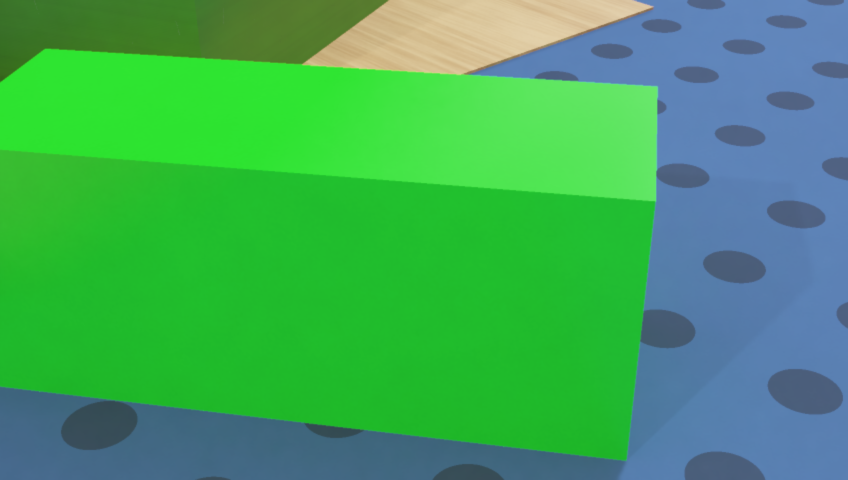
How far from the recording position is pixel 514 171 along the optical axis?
7.55 inches

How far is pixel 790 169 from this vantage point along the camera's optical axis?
1.038 ft

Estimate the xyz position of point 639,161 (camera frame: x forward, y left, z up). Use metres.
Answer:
(0.195, -0.039, 0.014)

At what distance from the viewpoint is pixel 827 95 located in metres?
0.362

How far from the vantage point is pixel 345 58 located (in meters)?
0.392

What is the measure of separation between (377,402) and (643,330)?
0.069 metres

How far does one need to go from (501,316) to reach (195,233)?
5.9 centimetres

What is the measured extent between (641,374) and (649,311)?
0.025 metres

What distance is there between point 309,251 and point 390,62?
0.200 meters

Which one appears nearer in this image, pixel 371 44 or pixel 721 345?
pixel 721 345

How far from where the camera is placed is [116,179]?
0.200 meters

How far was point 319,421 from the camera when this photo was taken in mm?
222

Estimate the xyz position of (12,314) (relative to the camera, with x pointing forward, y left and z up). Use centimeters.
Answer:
(22.3, 8.5, -1.5)

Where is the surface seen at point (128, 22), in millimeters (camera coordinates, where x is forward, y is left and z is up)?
(332, 91, 67)

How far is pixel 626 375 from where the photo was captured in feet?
0.661

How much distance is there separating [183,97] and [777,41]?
0.859 ft

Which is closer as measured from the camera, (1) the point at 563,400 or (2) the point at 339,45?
(1) the point at 563,400

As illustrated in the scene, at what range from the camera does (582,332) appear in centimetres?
19.8

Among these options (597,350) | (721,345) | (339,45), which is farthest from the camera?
(339,45)

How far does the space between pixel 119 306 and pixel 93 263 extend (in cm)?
1.0

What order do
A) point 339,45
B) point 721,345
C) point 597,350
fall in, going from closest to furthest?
1. point 597,350
2. point 721,345
3. point 339,45

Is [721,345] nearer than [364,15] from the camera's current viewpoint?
Yes

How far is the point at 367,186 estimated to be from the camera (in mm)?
191
